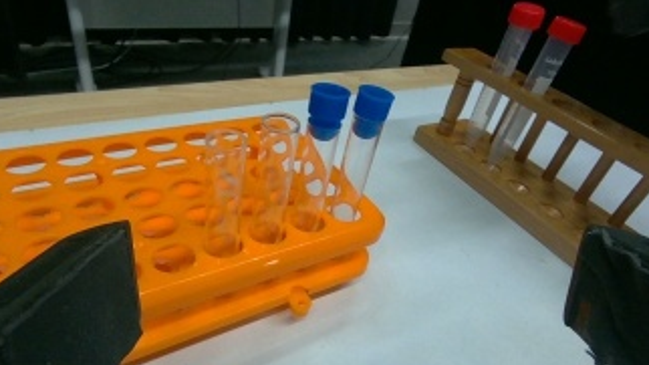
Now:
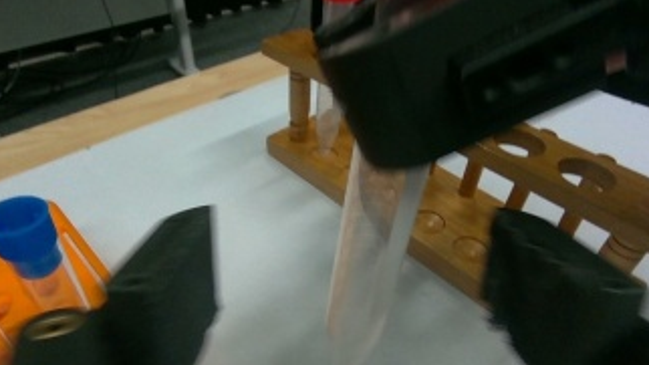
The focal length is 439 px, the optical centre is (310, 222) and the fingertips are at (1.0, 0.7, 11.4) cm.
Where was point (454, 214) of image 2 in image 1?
[570, 211]
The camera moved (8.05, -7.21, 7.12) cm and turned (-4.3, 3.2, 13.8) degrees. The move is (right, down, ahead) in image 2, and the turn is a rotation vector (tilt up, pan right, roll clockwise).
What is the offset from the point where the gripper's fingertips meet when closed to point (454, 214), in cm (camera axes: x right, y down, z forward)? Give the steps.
Match in image 1: (570, 211)
Lens distortion: small
Without the rotation = (570, 211) rotated by (4.3, -3.2, -13.8) degrees = (527, 121)
Parallax in y = 121 - 214 = -93 px
Pixels from centre = 121 - 222 = -101 px
Depth = (focal length · move down - pixels from centre · move ahead) / parallax = (439 · (-7.21) - (-101) · 7.12) / (-93) = (-3165.19 - (-719.12)) / (-93) = -2446.07 / (-93) = 26.3 cm
Right of the camera = (x - centre x) · depth / focal length = (454 - 310) · 26.3 / 439 = 8.6 cm
Down from the camera = (y - centre y) · depth / focal length = (214 - 222) · 26.3 / 439 = -0.5 cm
From the fingertips = (right, down, depth) - fingertips = (8.6, -0.5, 26.3) - (1.0, 0.7, 11.4) = (7.6, -1.2, 14.9) cm
If I closed now, would that point be between the fingertips? no
